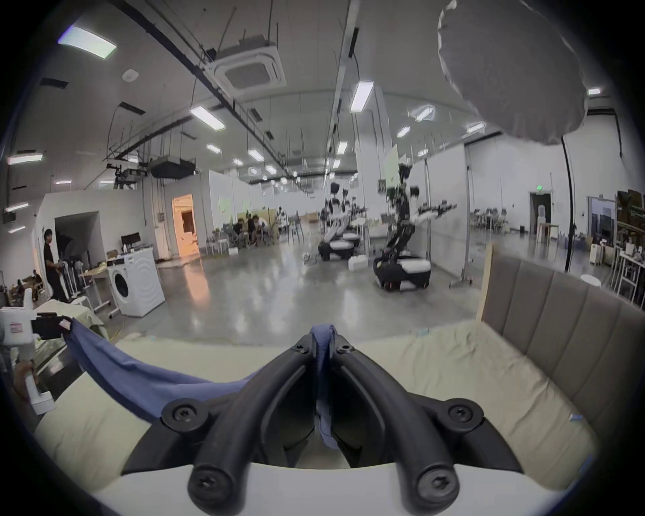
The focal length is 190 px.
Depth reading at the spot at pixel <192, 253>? 6.37 metres.
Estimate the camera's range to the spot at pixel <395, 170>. 3.18 metres.
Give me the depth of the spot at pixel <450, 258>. 2.32 metres.
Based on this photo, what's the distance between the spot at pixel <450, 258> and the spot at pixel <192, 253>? 8.01 metres.
